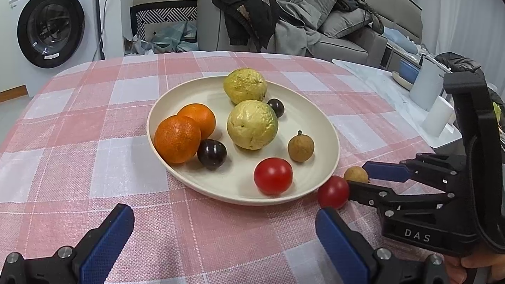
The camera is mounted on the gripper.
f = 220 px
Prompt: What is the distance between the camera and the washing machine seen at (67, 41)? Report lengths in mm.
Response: 1103 mm, roughly.

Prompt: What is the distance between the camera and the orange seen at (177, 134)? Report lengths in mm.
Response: 214 mm, roughly.

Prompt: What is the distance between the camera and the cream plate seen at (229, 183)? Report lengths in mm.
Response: 233 mm, roughly.

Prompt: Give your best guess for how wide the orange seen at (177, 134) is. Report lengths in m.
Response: The orange seen at (177, 134): about 0.050 m.

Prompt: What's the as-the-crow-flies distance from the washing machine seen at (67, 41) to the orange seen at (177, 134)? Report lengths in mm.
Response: It comes to 1545 mm.

